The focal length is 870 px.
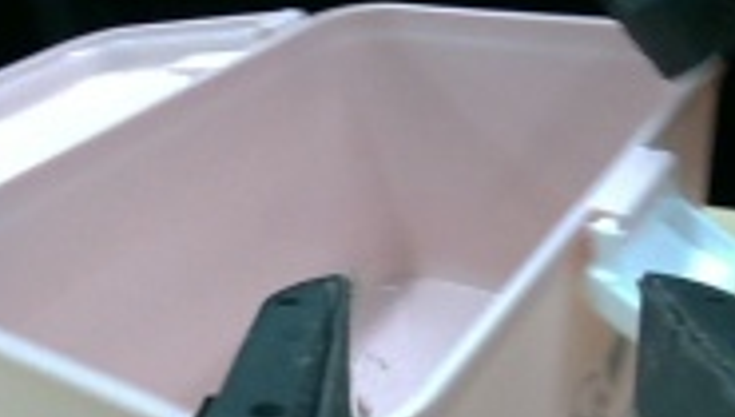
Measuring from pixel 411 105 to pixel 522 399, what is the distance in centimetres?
19.7

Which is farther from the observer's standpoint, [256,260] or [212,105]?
[256,260]

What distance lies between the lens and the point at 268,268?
1.116 feet

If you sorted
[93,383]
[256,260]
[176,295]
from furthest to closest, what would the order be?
[256,260], [176,295], [93,383]

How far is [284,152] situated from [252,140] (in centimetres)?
2.0

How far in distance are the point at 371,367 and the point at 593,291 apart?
170mm

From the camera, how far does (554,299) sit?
0.607 feet

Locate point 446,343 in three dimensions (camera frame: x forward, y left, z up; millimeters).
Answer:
(356, -33, -57)

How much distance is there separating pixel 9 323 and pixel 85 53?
231 millimetres

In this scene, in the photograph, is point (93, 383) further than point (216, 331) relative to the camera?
No

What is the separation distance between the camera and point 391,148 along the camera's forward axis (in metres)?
0.38

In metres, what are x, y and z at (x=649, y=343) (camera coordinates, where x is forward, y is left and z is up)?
(0.098, -0.033, -0.016)

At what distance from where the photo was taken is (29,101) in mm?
416

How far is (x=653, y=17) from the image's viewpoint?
0.652 feet

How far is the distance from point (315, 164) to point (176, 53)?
0.11m

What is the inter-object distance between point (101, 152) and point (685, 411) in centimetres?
21.4

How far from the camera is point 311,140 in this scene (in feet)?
1.15

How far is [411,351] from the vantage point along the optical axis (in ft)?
1.17

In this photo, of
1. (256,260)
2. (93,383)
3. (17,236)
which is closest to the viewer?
(93,383)

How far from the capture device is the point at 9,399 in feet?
0.61

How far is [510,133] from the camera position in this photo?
33.9cm

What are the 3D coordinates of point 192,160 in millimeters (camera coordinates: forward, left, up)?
(298, 58, 15)
